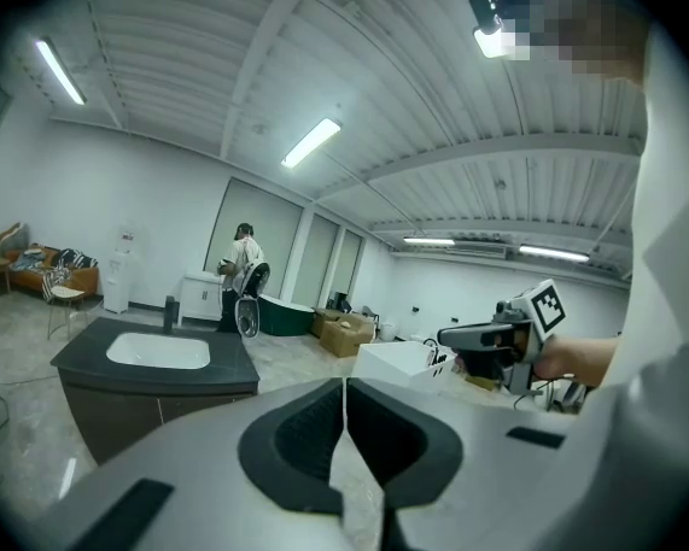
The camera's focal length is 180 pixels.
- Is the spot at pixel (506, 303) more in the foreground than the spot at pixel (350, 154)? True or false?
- True
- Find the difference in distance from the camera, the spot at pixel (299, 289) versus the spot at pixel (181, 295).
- 1.80 m
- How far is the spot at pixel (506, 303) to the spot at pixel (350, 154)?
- 2.57 m
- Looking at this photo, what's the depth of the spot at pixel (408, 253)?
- 4.87 m
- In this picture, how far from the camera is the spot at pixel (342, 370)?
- 2.38 m
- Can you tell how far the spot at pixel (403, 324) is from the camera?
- 4.84 m
